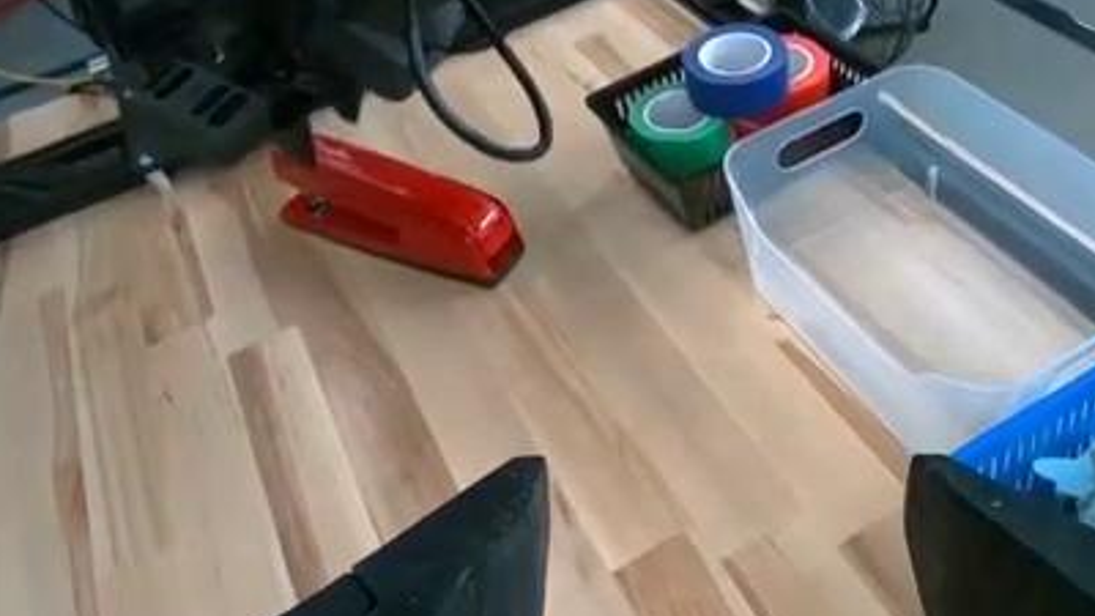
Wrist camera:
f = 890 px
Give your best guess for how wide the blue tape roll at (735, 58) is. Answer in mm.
60 millimetres
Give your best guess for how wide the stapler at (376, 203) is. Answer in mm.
61 millimetres
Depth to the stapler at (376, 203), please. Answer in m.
0.532 metres
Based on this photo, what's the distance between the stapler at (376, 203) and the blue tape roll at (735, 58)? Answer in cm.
23.5 centimetres
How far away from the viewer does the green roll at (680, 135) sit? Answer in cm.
51.8 centimetres
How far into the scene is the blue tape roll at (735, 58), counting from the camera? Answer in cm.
54.0 centimetres
